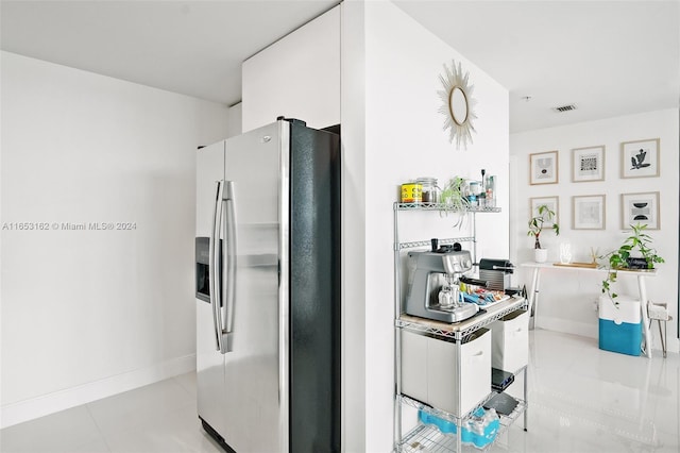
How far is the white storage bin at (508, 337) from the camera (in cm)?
230.5
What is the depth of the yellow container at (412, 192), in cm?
204.5
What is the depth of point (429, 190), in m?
2.139
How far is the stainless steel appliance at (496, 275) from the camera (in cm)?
249.6
